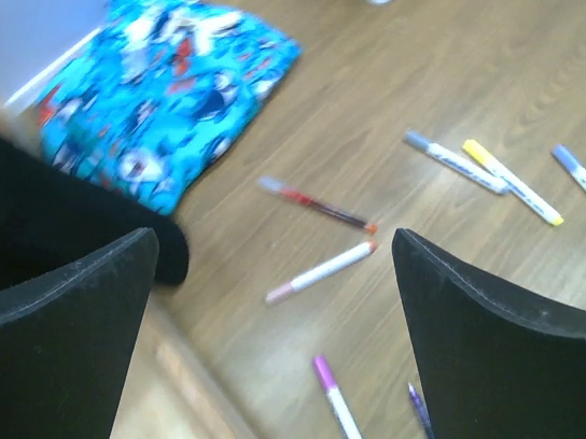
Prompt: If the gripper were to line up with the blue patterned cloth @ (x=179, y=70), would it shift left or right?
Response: left

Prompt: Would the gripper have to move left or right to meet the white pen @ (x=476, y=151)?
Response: right

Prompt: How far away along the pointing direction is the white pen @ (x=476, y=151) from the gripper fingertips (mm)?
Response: 241 mm

